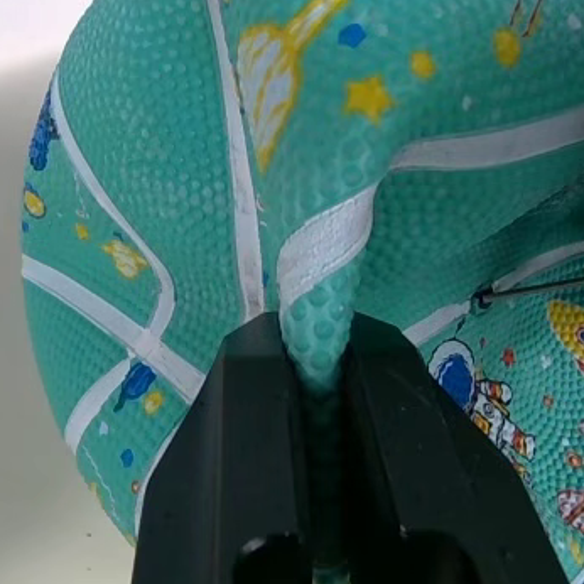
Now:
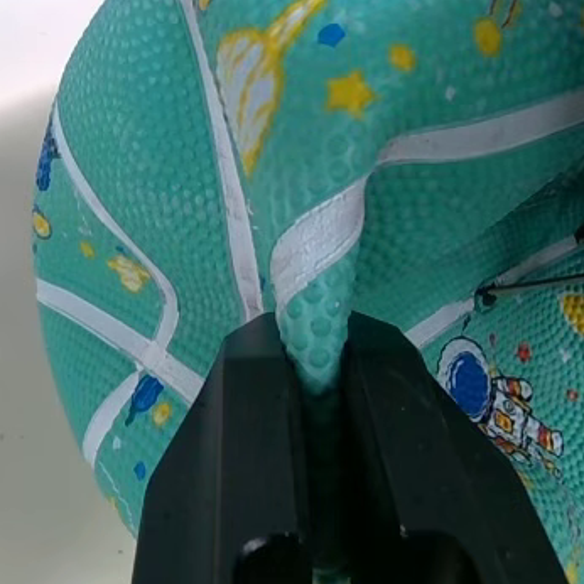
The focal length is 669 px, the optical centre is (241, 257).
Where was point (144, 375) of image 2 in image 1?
[136, 362]
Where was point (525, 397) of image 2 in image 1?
[505, 401]
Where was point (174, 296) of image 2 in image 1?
[171, 285]
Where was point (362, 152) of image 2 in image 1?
[376, 158]
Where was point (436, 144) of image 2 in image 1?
[442, 157]
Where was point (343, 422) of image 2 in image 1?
on the gripper
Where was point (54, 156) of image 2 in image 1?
[53, 136]
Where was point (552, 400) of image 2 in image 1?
[529, 405]
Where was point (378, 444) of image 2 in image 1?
on the gripper
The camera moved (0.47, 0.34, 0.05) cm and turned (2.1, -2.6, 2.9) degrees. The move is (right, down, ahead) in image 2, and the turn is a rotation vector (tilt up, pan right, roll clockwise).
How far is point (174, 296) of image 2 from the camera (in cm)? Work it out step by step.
In image 1: (171, 285)
Lens distortion: small
Without the rotation = (171, 285) rotated by (-2.1, 2.6, -2.9) degrees = (204, 312)
Disparity in x = 204 - 174 = 30 px
Pixels from centre = 204 - 241 = -37 px
Depth = (focal length * move right - pixels from centre * move ahead) / disparity = (669 * 0.47 - (-37) * 0.05) / 30 = (314.43 - (-1.85)) / 30 = 316.28 / 30 = 10.5 cm
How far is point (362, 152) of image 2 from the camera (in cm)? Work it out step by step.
In image 1: (376, 158)
Lens distortion: small
Without the rotation = (376, 158) rotated by (-2.1, 2.6, -2.9) degrees = (403, 175)
Disparity in x = 403 - 362 = 41 px
Pixels from centre = 403 - 241 = 162 px
Depth = (focal length * move right - pixels from centre * move ahead) / disparity = (669 * 0.47 - 162 * 0.05) / 41 = (314.43 - 8.1) / 41 = 306.33 / 41 = 7.5 cm
